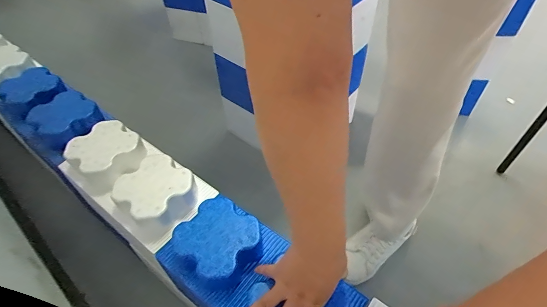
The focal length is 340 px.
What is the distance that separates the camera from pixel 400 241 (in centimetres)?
79.1

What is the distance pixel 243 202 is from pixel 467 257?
629 millimetres

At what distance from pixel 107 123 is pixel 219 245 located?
0.358 meters

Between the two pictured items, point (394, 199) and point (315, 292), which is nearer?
point (315, 292)

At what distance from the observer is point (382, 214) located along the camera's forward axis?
2.519 ft

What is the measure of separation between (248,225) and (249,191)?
1.597 feet

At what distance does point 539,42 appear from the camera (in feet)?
2.506

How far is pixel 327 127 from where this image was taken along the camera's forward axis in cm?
28.1

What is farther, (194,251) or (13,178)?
(13,178)

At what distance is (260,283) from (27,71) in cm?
71.1

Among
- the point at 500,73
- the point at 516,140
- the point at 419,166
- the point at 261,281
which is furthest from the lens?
the point at 516,140

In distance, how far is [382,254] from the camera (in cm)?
77.5

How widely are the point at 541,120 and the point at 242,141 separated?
0.808 metres

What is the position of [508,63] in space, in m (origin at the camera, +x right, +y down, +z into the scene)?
(0.568, -0.218, 0.812)

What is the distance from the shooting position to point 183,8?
144.9 centimetres

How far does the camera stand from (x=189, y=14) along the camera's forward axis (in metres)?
1.487

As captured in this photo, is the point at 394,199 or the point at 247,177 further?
the point at 247,177

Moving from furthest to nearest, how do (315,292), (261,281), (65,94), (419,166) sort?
(65,94) → (419,166) → (261,281) → (315,292)

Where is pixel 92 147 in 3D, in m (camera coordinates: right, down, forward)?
(-0.335, -0.011, 0.621)

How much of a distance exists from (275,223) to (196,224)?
1.544 ft

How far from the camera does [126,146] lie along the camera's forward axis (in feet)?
2.048

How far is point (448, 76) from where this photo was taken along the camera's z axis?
503 mm

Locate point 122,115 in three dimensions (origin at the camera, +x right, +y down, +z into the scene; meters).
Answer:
(-0.717, -0.180, 1.590)
